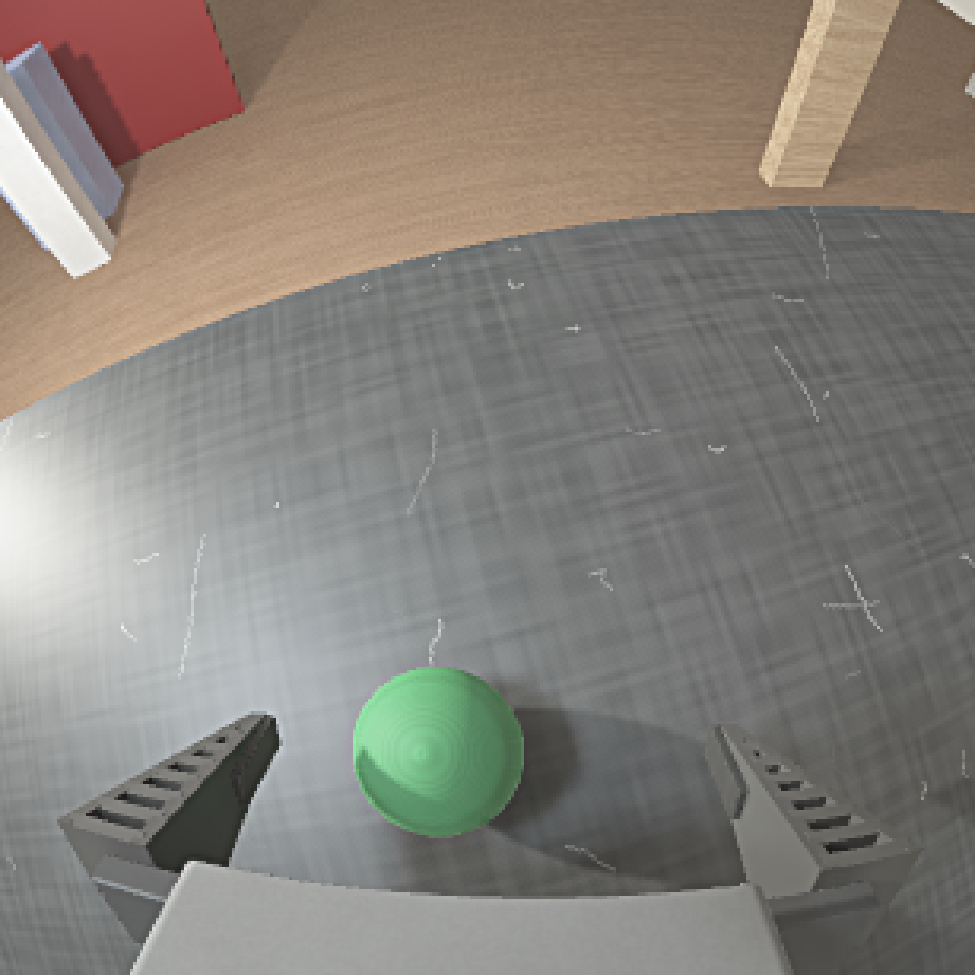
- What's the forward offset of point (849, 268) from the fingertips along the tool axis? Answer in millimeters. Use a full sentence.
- The remaining forward travel before the fingers are even with point (849, 268) is 149 millimeters.
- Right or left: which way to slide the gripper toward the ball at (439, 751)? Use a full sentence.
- With respect to the fingers, the ball at (439, 751) is located on the left.
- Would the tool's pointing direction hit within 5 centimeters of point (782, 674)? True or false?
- false
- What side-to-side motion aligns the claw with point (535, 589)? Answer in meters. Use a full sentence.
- To be in line with point (535, 589), the fingertips should slide 0.011 meters to the right.
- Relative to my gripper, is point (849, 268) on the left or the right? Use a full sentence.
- The lateral correction needed for point (849, 268) is to the right.
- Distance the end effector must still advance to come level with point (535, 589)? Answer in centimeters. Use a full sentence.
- The approach-axis offset between the TCP and point (535, 589) is 6.1 centimeters.
